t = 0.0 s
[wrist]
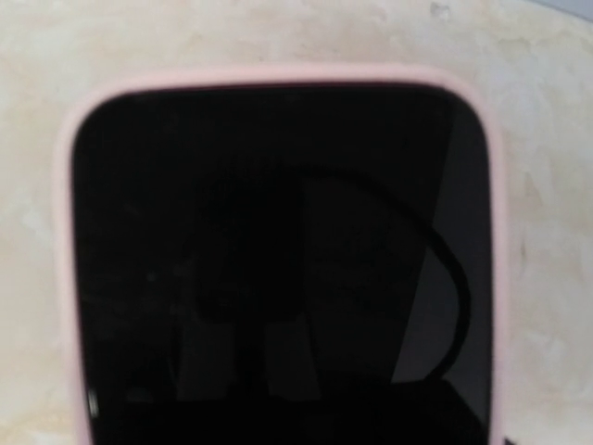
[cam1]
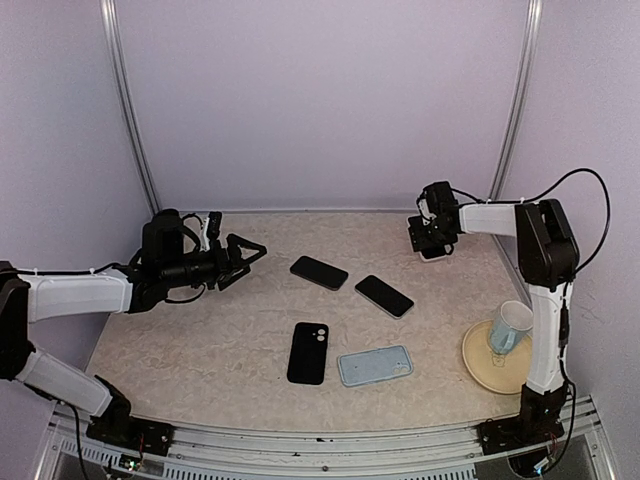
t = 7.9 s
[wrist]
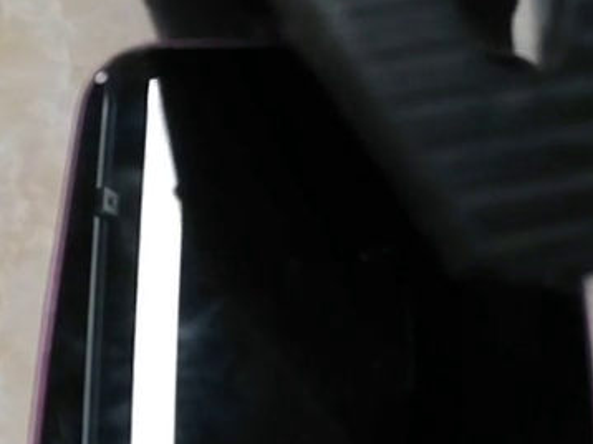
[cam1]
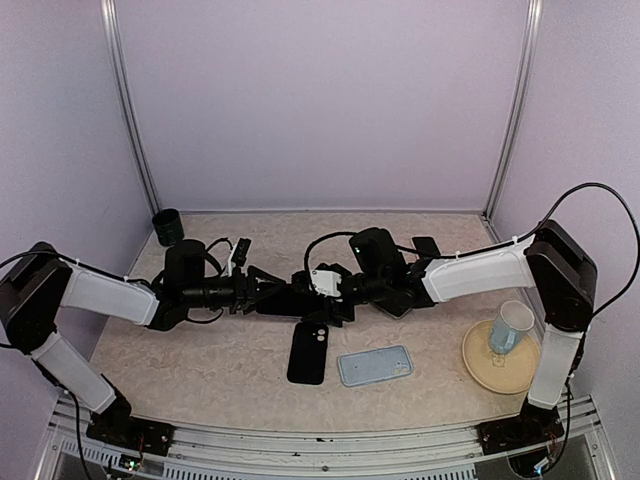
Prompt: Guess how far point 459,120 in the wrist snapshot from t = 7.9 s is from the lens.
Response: 6.1 cm

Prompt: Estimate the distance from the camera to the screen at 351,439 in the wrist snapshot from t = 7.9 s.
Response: 9.8 cm

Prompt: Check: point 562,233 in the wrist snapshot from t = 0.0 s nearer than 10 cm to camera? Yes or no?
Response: no

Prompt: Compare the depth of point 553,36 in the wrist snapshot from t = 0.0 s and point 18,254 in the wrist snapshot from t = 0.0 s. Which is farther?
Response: point 553,36 in the wrist snapshot from t = 0.0 s

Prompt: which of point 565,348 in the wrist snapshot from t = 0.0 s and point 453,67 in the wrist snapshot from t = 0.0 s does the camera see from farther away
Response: point 453,67 in the wrist snapshot from t = 0.0 s

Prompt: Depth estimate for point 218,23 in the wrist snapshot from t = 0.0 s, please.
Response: 17.2 cm

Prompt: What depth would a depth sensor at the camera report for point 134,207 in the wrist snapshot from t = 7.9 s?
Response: 11.2 cm

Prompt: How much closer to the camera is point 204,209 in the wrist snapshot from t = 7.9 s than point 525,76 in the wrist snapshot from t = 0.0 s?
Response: 7.7 cm

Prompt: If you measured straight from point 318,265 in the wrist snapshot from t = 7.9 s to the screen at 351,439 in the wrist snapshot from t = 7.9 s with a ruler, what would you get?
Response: 2.3 cm

